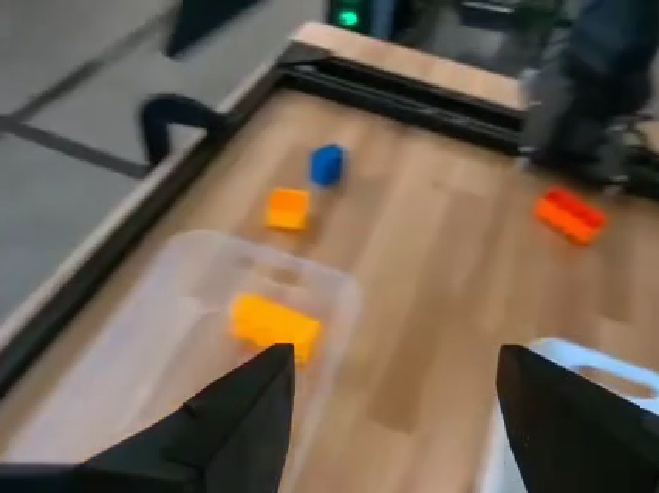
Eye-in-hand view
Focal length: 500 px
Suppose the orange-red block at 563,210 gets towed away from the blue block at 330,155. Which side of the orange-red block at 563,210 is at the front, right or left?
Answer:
right
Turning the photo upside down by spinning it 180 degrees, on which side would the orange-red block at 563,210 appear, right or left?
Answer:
left
